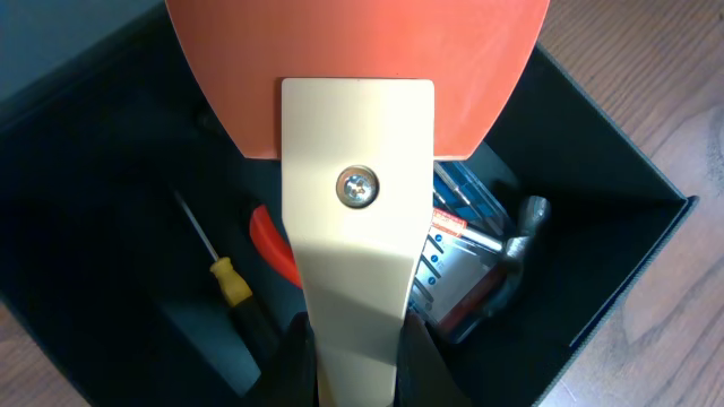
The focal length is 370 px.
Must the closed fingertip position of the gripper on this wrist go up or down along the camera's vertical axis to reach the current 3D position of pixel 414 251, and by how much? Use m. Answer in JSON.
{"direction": "up", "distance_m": 0.024}

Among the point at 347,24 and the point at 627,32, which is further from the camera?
the point at 627,32

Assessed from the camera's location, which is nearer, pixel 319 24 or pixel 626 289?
pixel 319 24

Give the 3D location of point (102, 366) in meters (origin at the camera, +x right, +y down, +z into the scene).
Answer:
(-0.083, 0.051, 0.115)

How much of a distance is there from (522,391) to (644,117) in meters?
0.217

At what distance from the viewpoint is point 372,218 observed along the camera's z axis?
0.240ft

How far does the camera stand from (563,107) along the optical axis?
0.157 metres

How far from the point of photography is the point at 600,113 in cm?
14.5

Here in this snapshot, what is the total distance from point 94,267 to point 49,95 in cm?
7.6

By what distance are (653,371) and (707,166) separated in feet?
0.464

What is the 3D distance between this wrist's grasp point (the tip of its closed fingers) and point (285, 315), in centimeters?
10.2

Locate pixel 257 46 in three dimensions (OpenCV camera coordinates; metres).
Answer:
(-0.020, -0.029, 0.067)

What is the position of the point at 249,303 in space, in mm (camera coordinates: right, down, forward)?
(-55, 48, 176)

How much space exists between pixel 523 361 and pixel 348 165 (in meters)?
0.115

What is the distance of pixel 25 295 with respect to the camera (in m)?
0.109

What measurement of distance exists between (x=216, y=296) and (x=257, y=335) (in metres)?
0.030

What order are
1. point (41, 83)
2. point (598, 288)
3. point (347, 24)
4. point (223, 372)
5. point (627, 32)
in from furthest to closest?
point (627, 32), point (223, 372), point (598, 288), point (41, 83), point (347, 24)

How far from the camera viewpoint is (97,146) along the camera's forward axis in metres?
0.149

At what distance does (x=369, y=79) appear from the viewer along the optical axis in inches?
2.70

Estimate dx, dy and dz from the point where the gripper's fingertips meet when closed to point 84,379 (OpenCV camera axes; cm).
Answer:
(-8.0, 1.7, 0.9)

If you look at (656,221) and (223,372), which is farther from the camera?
(223,372)

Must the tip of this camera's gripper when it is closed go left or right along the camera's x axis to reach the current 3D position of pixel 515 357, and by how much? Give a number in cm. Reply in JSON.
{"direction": "right", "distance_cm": 6.0}

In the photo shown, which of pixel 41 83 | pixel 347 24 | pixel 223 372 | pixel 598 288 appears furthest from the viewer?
pixel 223 372

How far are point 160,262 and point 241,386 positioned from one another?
0.073 metres

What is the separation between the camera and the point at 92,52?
11.9 cm

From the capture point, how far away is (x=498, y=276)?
19.7 centimetres

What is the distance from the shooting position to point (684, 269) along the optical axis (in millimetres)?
228
